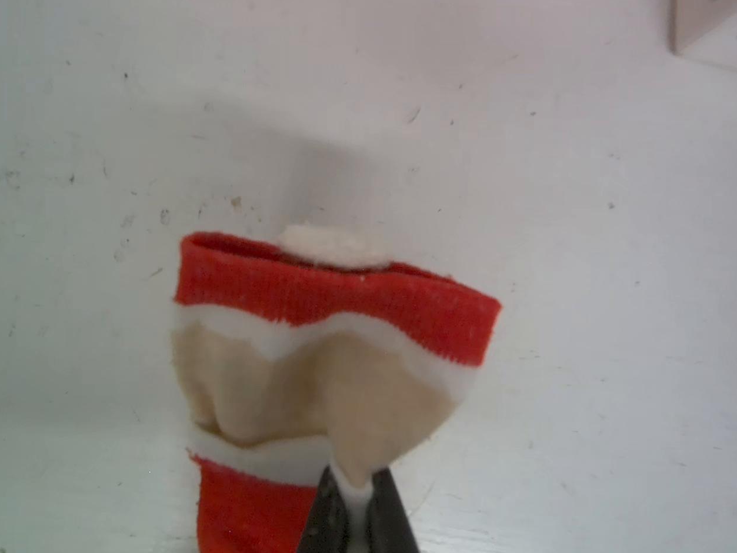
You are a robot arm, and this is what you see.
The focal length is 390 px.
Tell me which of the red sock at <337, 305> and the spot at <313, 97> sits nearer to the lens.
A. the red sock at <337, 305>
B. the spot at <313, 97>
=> A.
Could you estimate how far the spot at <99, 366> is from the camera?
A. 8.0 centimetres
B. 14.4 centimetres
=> B.
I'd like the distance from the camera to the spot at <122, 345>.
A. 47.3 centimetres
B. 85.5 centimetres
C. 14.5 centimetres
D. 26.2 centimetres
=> C.
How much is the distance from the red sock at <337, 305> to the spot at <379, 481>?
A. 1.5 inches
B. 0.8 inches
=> A.
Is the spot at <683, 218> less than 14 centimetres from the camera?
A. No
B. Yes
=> A.
